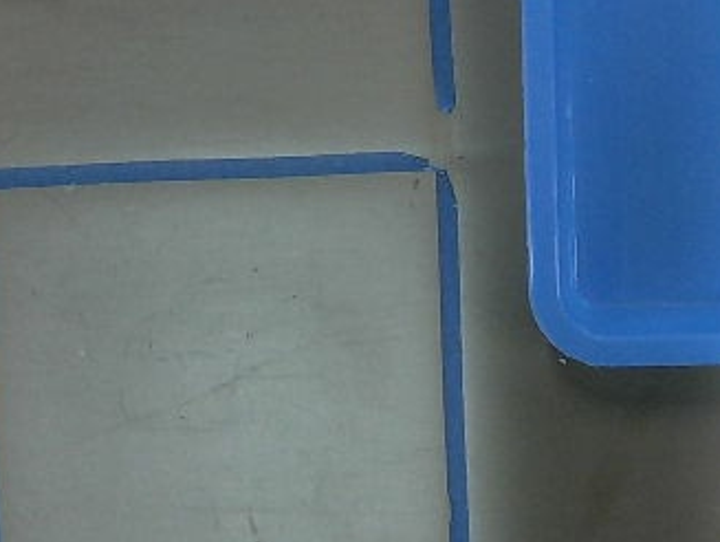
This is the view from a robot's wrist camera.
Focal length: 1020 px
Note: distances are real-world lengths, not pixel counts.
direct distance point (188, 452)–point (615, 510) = 8.6 in
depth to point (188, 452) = 20.8 in
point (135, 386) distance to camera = 20.8 in
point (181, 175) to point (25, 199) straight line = 3.1 in
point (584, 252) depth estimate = 19.5 in
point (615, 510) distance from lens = 20.0 in
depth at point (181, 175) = 20.2 in
